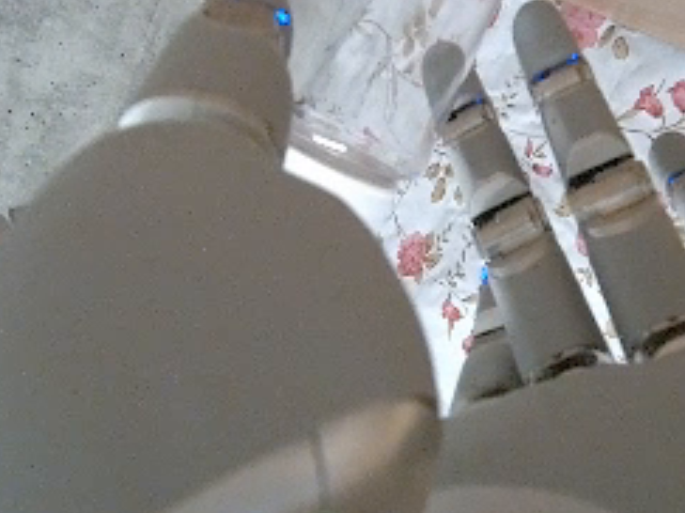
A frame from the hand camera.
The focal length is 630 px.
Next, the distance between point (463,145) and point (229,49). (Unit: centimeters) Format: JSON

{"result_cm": 7.4}

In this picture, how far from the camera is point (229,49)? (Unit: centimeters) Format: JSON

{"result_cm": 9.5}

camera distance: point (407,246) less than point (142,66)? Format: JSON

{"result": true}

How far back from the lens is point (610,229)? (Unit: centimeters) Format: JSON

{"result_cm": 11.7}

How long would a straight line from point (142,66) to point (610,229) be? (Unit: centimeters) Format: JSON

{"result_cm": 78.9}

